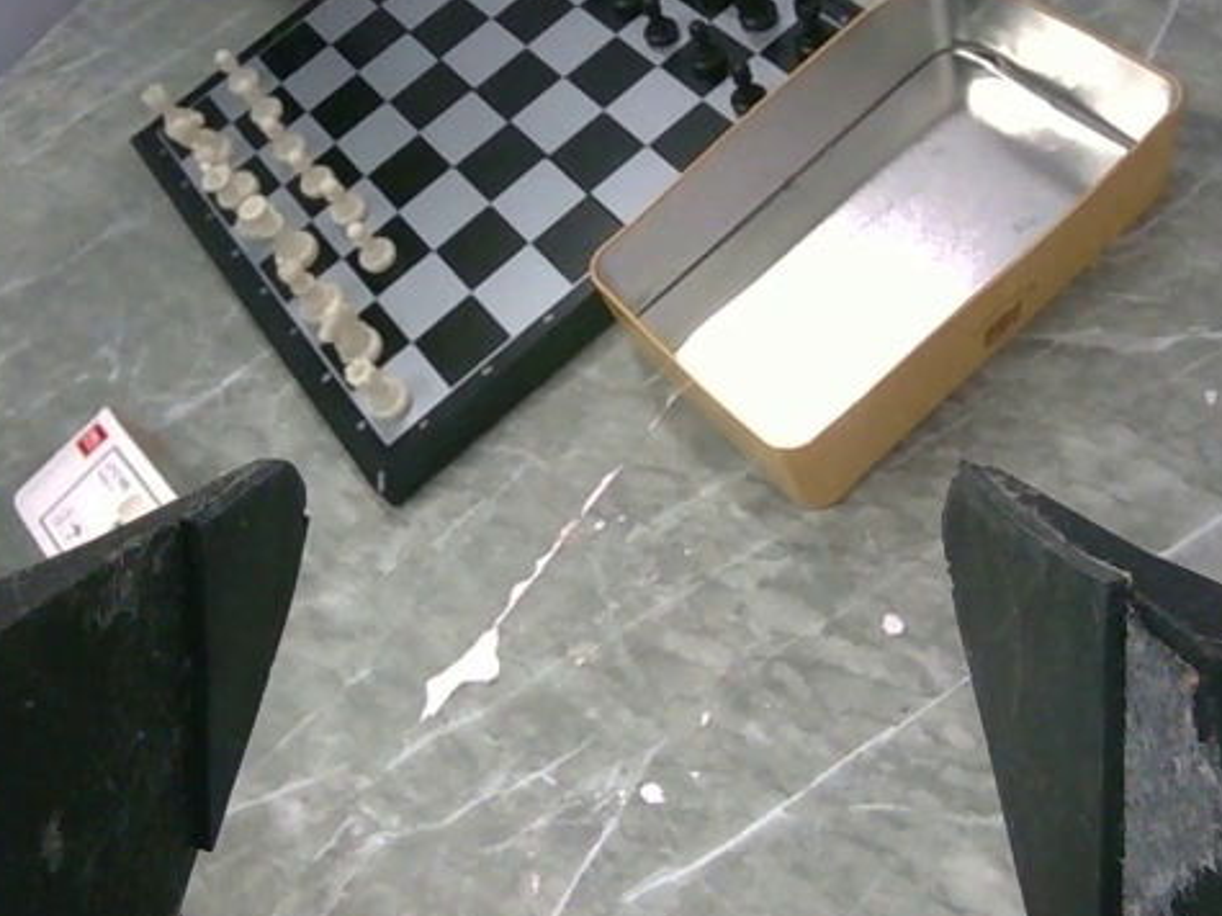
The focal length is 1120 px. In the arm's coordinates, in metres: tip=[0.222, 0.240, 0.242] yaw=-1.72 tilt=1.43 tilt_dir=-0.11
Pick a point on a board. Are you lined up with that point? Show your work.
Board: at (487, 101)
Spot straight below the gripper: (852, 799)
Gap right in the picture ≈ -0.138 m
Gap up in the picture ≈ 0.304 m
Picture right, in the arm's axes = (cos(yaw), sin(yaw)) = (cos(-1.72), sin(-1.72)) = (-0.149, -0.989)
Picture up, in the arm's axes = (-sin(yaw), cos(yaw)) = (0.989, -0.149)
Move = gap right × picture right + gap up × picture up = -0.138 × (-0.149, -0.989) + 0.304 × (0.989, -0.149) = (0.321, 0.091) m
Target = tip + move = (0.222, 0.240) + (0.321, 0.091) = (0.543, 0.331) m
Length of the move = √(0.321² + 0.091²) = 0.334 m
Lined up (within 0.02 m)? 0.334 ≥ 0.02, so no
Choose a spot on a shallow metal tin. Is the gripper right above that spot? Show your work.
Shallow metal tin: at (942, 165)
Spot straight below the gripper: (852, 799)
Gap right in the picture ≈ 0.056 m
Gap up in the picture ≈ 0.231 m
Picture right, in the arm's axes = (cos(yaw), sin(yaw)) = (cos(-1.72), sin(-1.72)) = (-0.149, -0.989)
Picture up, in the arm's axes = (-sin(yaw), cos(yaw)) = (0.989, -0.149)
Move = gap right × picture right + gap up × picture up = 0.056 × (-0.149, -0.989) + 0.231 × (0.989, -0.149) = (0.220, -0.090) m
Target = tip + move = (0.222, 0.240) + (0.220, -0.090) = (0.442, 0.150) m
Length of the move = √(0.220² + (-0.090)²) = 0.238 m
Lined up (within 0.02 m)? 0.238 ≥ 0.02, so no
